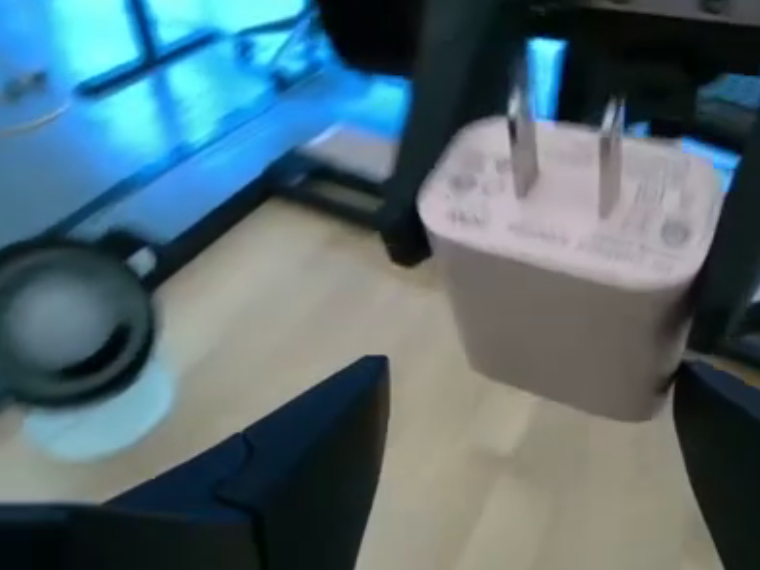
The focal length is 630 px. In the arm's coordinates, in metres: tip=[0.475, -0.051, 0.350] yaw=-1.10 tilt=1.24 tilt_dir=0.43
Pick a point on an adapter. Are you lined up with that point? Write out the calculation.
Adapter: at (574, 270)
Going straight down, the gripper lands at: (528, 385)
Gap right in the picture: about 0.001 m
Gap up in the picture: about -0.004 m
Picture right, in the arm's axes = (cos(yaw), sin(yaw)) = (cos(-1.10), sin(-1.10)) = (0.454, -0.891)
Picture up, in the arm's axes = (-sin(yaw), cos(yaw)) = (0.891, 0.454)
Move = gap right * picture right + gap up * picture up = 0.001 * (0.454, -0.891) + (-0.004) * (0.891, 0.454) = (-0.003, -0.003) m
Goal = tip + move = (0.475, -0.051) + (-0.003, -0.003) = (0.472, -0.054) m
Distance to move = sqrt((-0.003)^2 + (-0.003)^2) = 0.004 m
Lined up (within 0.02 m)? 0.004 < 0.02, so yes
